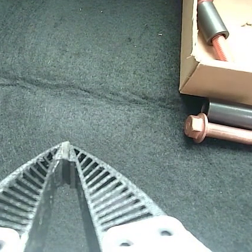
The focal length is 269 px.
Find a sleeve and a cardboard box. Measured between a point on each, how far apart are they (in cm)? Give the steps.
Sleeve: pixel (233, 115), depth ≈ 18.1 cm
Cardboard box: pixel (236, 80), depth ≈ 17.3 cm
Offset across the image ≈ 2.2 cm
Depth offset = 18.1 - 17.3 = 0.8 cm
Distance = √(offset across the image² + depth offset²) = √(2.2² + 0.8²) = 2.3 cm
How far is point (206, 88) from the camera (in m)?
0.186
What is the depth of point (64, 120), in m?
0.183
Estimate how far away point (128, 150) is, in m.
0.178
